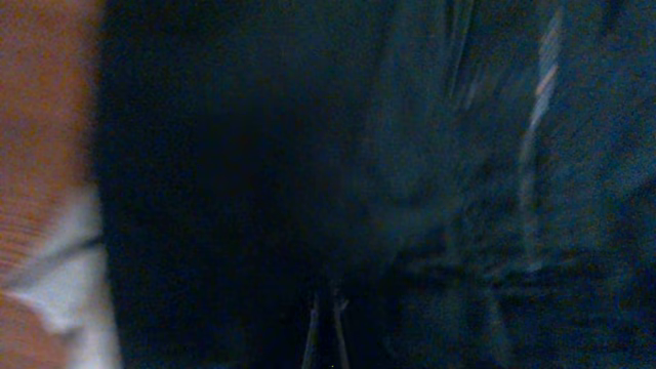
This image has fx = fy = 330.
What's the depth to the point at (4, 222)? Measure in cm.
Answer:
around 18.4 centimeters
